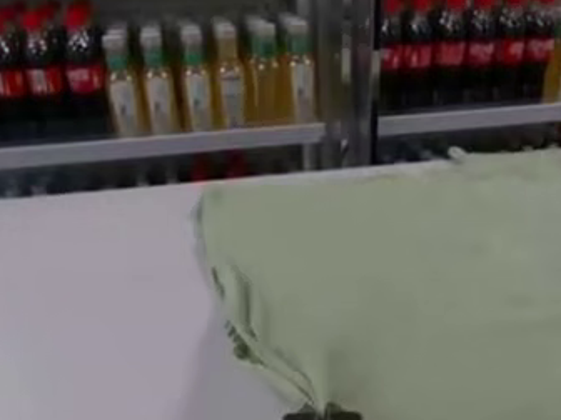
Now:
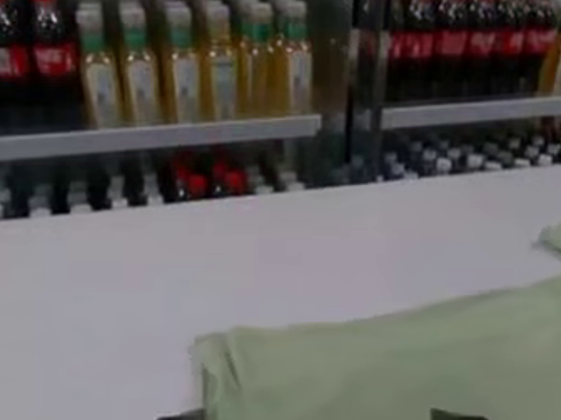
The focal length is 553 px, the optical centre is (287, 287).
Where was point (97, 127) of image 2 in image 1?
[121, 136]
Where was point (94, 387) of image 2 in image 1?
[36, 306]
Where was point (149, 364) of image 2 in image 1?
[83, 293]
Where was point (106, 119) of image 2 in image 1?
[128, 129]
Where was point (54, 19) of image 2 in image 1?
[83, 43]
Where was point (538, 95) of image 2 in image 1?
[543, 101]
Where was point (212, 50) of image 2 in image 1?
[222, 67]
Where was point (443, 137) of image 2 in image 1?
[452, 144]
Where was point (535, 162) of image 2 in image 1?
hidden
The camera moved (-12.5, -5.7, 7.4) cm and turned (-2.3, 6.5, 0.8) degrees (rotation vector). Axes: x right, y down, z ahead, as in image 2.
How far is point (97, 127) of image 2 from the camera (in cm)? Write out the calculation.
Match in image 1: (121, 136)
Lens distortion: small
With the camera's turn undone = (121, 136) rotated by (2.3, -6.5, -0.8) degrees = (45, 108)
Parallax in x = 45 - 97 = -52 px
Pixels from centre = 45 - 287 = -242 px
Depth = (focal length * move right - pixels from centre * move ahead) / parallax = (553 * (-12.5) - (-242) * 7.4) / (-52) = (-6912.5 - (-1790.8)) / (-52) = -5121.7 / (-52) = 98.5 cm
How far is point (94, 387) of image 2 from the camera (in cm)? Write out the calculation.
Match in image 1: (36, 306)
Lens distortion: small
With the camera's turn undone = (36, 306) rotated by (2.3, -6.5, -0.8) degrees = (-44, 288)
Parallax in x = -44 - 94 = -138 px
Pixels from centre = -44 - 287 = -331 px
Depth = (focal length * move right - pixels from centre * move ahead) / parallax = (553 * (-12.5) - (-331) * 7.4) / (-138) = (-6912.5 - (-2449.4)) / (-138) = -4463.1 / (-138) = 32.3 cm
